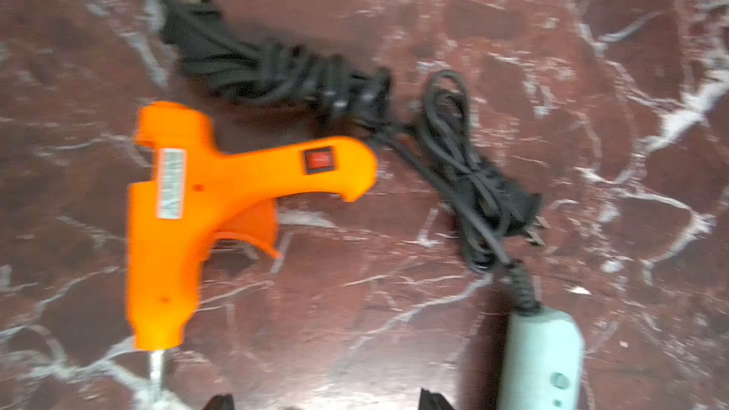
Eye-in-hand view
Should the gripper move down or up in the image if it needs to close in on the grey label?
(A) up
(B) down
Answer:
(A)
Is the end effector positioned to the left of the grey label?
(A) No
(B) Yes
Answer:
(A)
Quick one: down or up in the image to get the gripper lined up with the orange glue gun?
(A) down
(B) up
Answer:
(B)
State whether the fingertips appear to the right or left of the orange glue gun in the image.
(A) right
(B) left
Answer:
(A)
